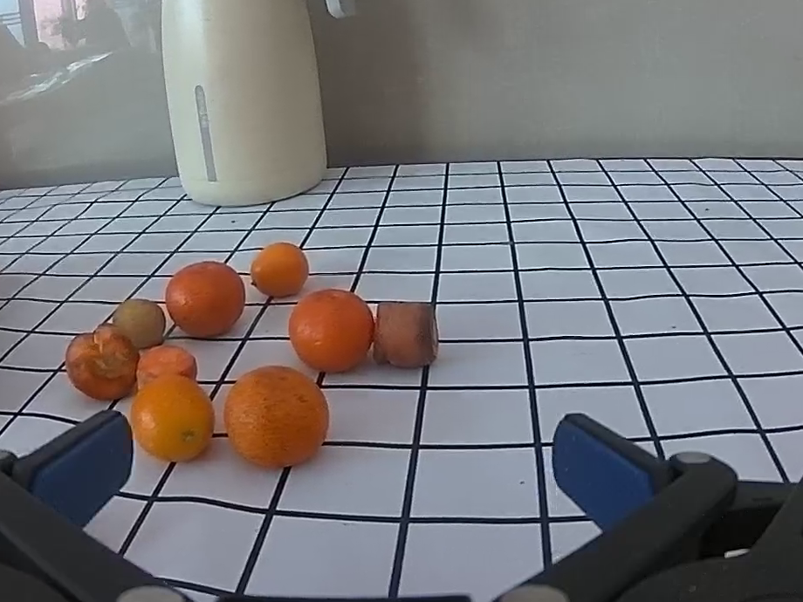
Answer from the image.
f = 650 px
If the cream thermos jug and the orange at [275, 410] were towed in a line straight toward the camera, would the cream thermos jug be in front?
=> no
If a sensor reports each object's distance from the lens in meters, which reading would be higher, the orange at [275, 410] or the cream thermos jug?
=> the cream thermos jug
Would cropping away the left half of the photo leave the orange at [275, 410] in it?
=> no
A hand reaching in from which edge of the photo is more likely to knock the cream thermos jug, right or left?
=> left
